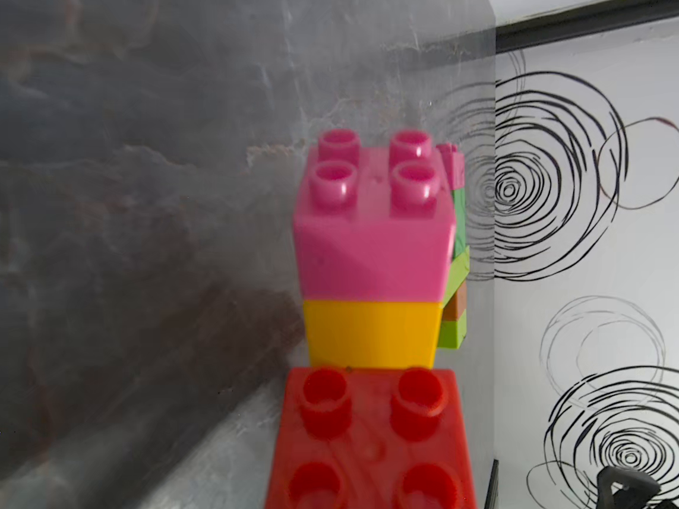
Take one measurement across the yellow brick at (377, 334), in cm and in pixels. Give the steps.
True span ~ 3.0 cm
Edges: (306, 333), (438, 335)
Apparent span = sqrt((438 - 306)**2 + (335 - 333)**2) = 132 px
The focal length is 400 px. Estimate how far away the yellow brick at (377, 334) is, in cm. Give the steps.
Depth = focal length * true span / apparent span = 400 * 3.0 / 132 = 9.1 cm
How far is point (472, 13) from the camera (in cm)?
39.6
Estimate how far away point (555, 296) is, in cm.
71.0
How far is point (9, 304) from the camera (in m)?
0.063
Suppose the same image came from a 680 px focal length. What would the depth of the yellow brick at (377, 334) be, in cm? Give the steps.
Depth = focal length * true span / apparent span = 680 * 3.0 / 132 = 15.5 cm
